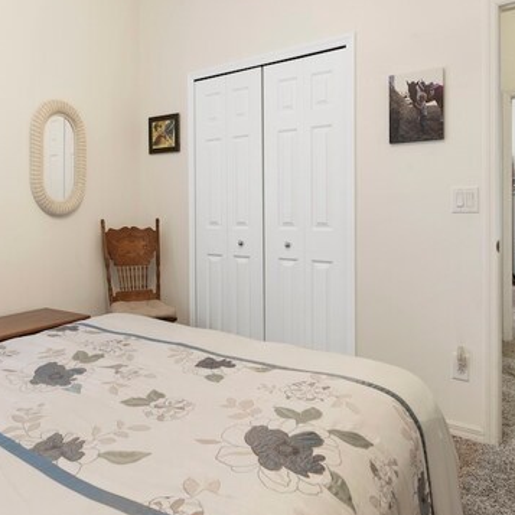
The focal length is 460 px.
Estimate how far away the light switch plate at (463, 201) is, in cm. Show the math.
Opposite edges: (451, 200), (478, 200)
True size ≈ 13.9 cm
Apparent size = 478 - 451 = 27 px
Depth = focal length · true size / apparent size = 460 · 13.9 / 27 = 236.8 cm
